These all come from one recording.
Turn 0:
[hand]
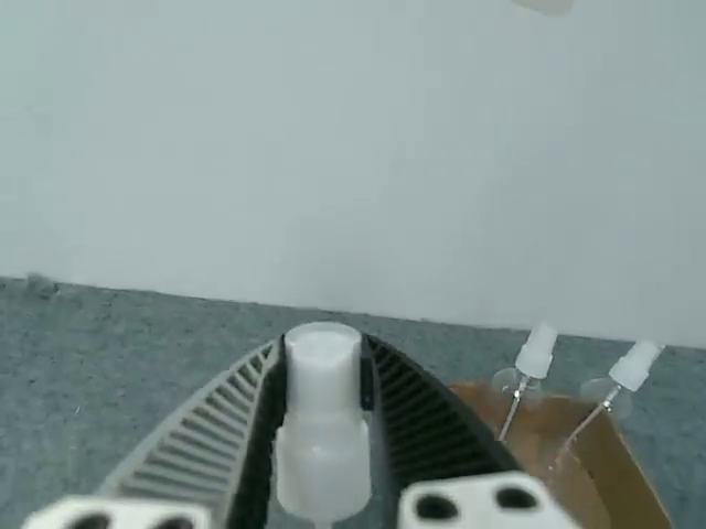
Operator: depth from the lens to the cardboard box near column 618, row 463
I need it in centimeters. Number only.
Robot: 41.4
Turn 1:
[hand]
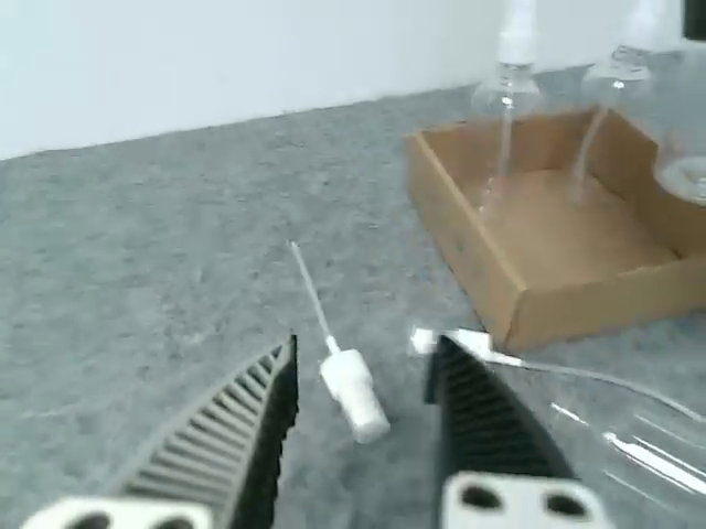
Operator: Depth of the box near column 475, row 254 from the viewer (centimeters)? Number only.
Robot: 26.2
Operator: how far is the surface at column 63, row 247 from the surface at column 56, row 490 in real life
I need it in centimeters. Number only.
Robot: 15.4
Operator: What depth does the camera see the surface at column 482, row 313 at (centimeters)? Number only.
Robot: 26.1
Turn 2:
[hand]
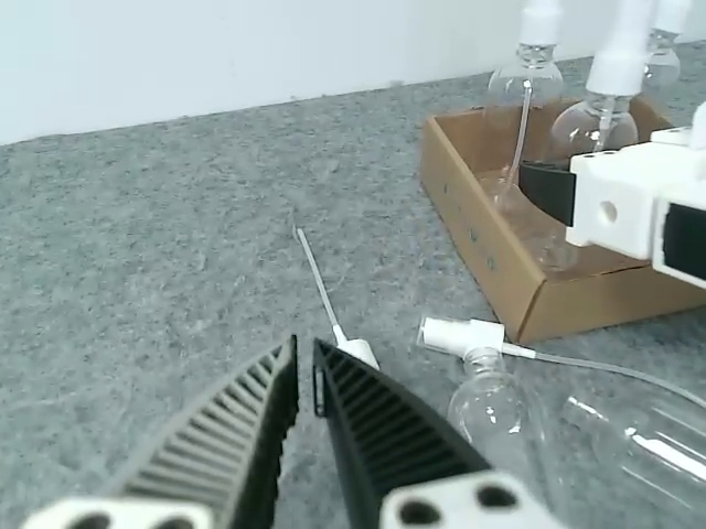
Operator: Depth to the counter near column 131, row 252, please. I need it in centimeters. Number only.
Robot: 34.6
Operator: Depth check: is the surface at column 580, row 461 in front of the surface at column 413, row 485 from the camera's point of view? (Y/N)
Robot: N
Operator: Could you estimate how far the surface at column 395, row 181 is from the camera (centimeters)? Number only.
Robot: 39.7
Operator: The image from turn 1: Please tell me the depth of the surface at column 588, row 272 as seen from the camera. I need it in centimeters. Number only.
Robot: 29.6
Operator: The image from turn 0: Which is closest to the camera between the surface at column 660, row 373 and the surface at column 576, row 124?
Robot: surface at column 576, row 124
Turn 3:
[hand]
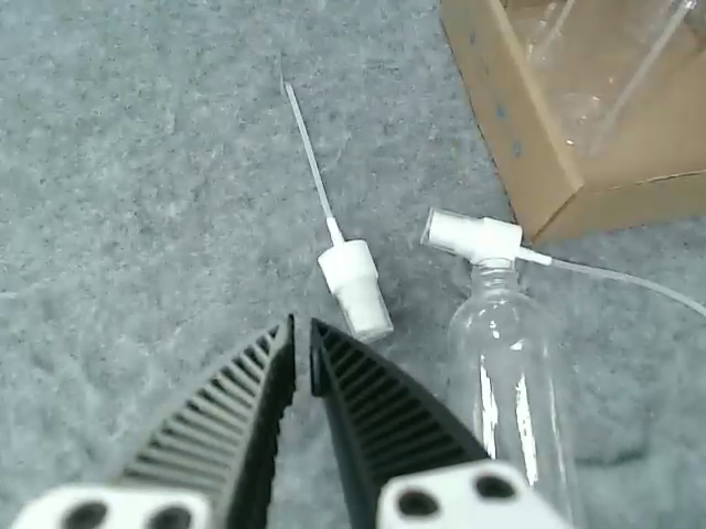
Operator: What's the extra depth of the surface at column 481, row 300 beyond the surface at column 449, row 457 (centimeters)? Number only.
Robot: 13.1
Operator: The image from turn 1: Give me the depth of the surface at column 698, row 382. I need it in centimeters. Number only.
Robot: 23.5
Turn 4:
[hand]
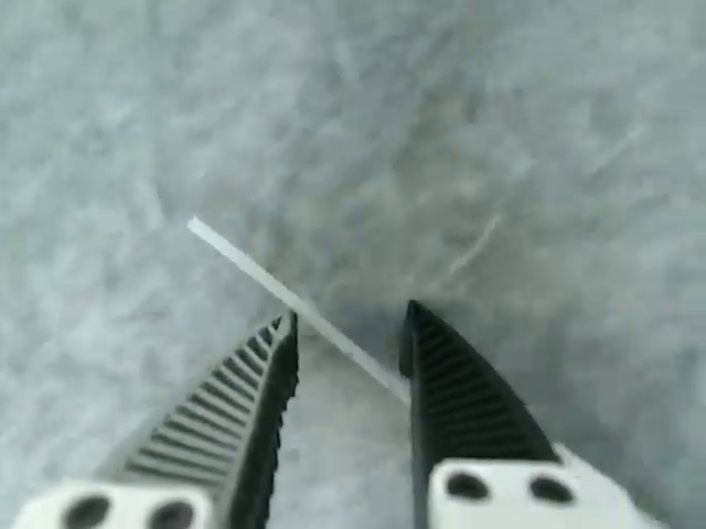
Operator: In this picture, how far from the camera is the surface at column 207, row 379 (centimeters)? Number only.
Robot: 10.2
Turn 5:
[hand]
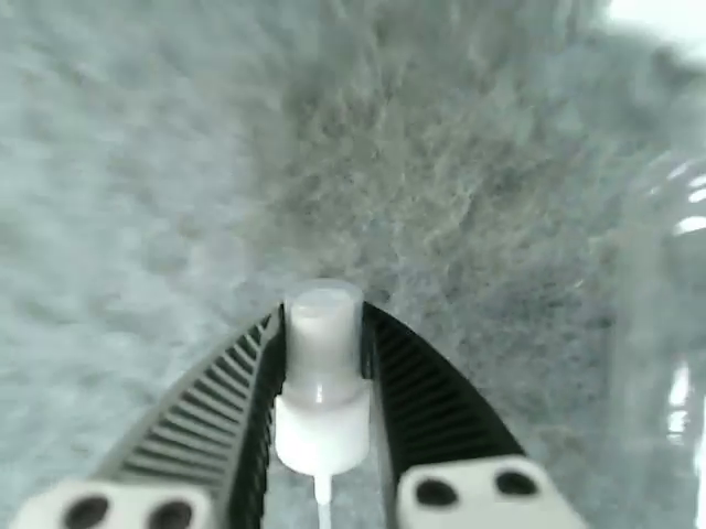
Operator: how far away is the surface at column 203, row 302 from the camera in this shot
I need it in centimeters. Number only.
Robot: 14.3
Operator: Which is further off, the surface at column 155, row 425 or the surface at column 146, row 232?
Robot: surface at column 146, row 232
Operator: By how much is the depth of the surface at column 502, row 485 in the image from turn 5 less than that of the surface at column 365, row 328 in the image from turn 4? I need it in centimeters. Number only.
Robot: 7.0
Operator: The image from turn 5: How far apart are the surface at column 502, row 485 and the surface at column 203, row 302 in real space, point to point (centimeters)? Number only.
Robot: 9.6
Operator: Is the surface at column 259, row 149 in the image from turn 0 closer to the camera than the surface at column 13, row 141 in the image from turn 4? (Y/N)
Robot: N
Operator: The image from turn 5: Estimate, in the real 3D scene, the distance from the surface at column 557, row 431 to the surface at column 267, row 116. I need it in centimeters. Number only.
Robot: 12.5
